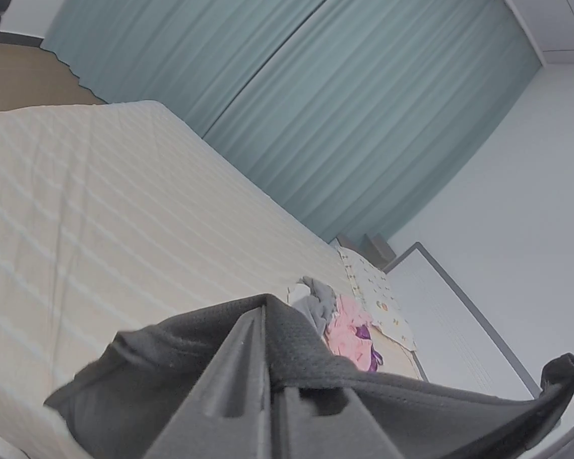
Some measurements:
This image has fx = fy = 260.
(1) Please compute the straight-line distance between the spot at pixel (327, 136) and the spot at pixel (76, 262). Give it in feet. A rough figure will do.
Solution: 6
(2) Please report the distance between the lens and the spot at pixel (398, 201). Give it in feet. A rough figure will do.
Solution: 7
(3) What's the spatial distance between the spot at pixel (398, 201) and the spot at pixel (412, 266)? Give it in feet. A rough figure will do.
Solution: 2
(4) Looking at this photo, what's the depth of the spot at pixel (471, 161)? Give it in feet. A rough figure will do.
Solution: 6
(5) Identify the one closer to the camera: the spot at pixel (412, 266) or the spot at pixel (76, 262).
Solution: spot at pixel (76, 262)
(6) Give me the range from the camera to the spot at pixel (273, 96). Give it in feet. A rough figure will do.
Solution: 5
(7) More than 9 feet between the camera and the spot at pixel (327, 136)? True or false?
Solution: False
(8) How far from the spot at pixel (471, 161) is the spot at pixel (395, 187)? Give it in feet. A rough figure will do.
Solution: 2
